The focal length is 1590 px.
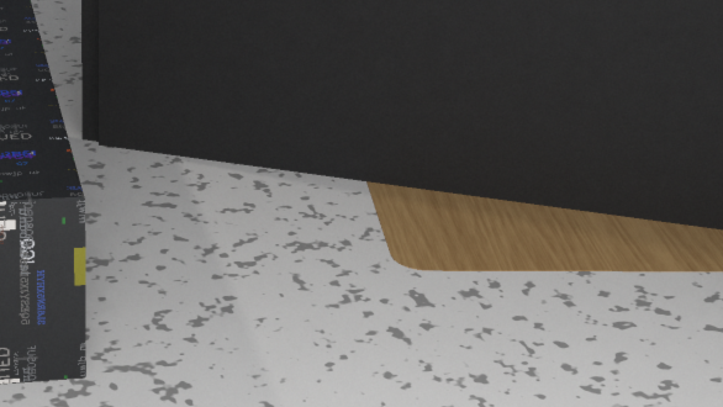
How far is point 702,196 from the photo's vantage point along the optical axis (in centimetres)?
61.8

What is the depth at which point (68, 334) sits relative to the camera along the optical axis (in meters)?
0.479

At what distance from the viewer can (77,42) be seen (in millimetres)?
771

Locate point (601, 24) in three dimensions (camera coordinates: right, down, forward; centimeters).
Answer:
(8.9, -6.7, 59.8)

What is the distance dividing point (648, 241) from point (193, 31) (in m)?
0.194

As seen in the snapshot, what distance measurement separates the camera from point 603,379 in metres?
0.511

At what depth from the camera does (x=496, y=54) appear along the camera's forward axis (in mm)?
610

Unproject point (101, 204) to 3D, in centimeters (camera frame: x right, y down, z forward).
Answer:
(-9.9, 0.0, 60.5)

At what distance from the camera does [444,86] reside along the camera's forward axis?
24.37 inches

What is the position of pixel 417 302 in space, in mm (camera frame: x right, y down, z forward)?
(19, 34, 549)

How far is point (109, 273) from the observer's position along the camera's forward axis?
553 mm

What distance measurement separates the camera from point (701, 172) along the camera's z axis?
2.015 feet

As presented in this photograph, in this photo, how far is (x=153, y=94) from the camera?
64.2cm
